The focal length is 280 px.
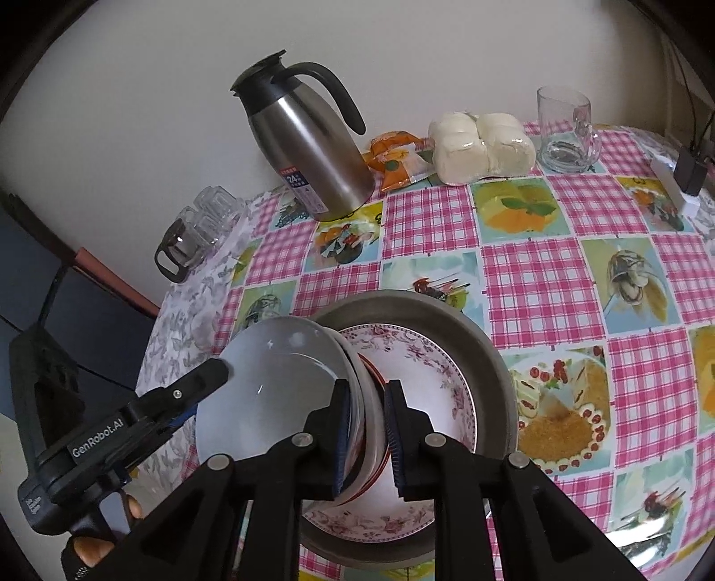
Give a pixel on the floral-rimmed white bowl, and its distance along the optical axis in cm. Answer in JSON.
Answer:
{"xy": [429, 384], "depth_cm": 20.6}

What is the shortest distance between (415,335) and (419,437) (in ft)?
0.427

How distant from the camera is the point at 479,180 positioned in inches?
13.03

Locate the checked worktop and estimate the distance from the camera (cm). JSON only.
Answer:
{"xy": [527, 277], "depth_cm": 24.7}

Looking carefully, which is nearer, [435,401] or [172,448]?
[435,401]

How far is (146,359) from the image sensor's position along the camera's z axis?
1.730 ft

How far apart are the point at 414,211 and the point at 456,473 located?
0.347 metres

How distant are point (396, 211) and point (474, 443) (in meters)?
0.316

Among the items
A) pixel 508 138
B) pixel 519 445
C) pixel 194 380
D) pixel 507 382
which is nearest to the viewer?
pixel 194 380

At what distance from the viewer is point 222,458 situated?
0.214 feet

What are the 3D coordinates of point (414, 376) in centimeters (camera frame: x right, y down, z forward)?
(4.2, 5.0, 21.7)

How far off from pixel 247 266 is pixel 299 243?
0.113 m

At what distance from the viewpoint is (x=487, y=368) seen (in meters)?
0.172

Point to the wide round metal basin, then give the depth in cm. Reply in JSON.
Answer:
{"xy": [486, 352], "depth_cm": 17.5}

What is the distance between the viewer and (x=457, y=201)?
326 mm

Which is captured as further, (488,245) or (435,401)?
(488,245)

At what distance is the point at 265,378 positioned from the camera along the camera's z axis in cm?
15.6

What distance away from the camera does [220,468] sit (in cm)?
6.1

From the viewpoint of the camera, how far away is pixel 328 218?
16.47 inches

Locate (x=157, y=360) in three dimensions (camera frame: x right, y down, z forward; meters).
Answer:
(-0.467, 0.103, 0.492)
